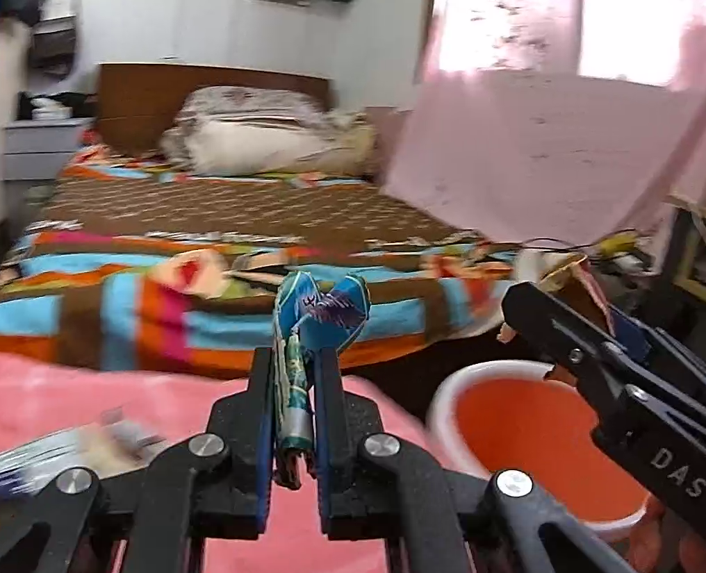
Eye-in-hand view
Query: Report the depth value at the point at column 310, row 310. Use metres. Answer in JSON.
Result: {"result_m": 0.12}
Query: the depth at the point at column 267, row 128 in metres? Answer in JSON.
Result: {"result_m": 1.88}
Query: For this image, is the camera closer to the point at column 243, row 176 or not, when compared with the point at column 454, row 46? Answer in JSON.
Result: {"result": false}
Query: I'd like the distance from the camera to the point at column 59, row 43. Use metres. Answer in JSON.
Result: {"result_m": 1.61}
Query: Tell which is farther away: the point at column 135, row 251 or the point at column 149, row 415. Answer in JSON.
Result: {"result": "point at column 135, row 251"}
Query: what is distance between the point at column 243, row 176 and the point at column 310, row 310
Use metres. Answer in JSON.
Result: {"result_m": 1.83}
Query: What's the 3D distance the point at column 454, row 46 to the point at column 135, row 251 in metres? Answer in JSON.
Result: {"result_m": 1.49}
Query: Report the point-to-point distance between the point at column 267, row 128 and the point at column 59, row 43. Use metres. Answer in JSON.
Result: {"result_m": 1.30}
